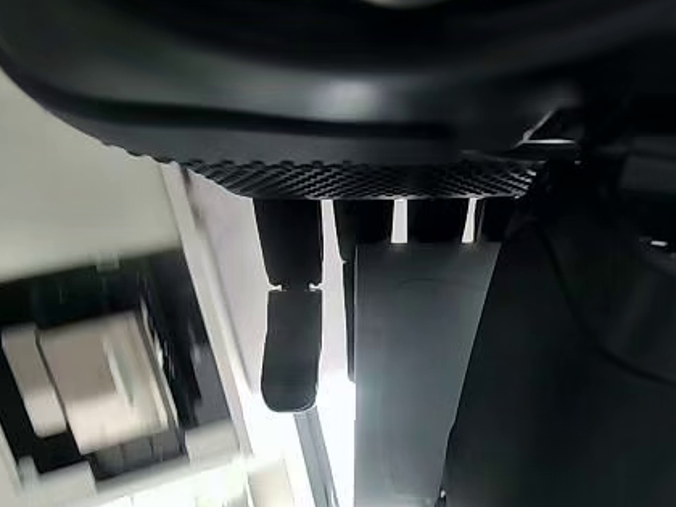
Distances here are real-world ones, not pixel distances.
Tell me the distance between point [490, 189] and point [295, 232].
The distance is about 72 millimetres.
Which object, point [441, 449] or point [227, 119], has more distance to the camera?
Looks like point [441, 449].
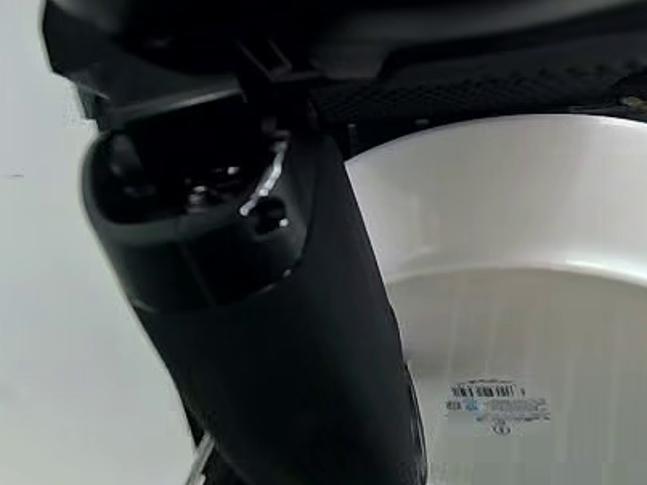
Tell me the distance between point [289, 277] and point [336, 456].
The distance is about 34 millimetres.
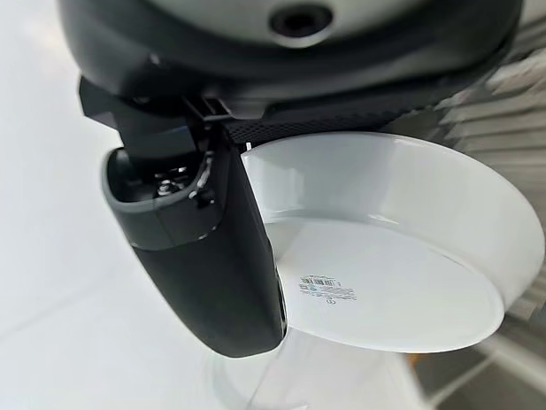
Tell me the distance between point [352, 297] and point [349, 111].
The distance is about 106 millimetres.
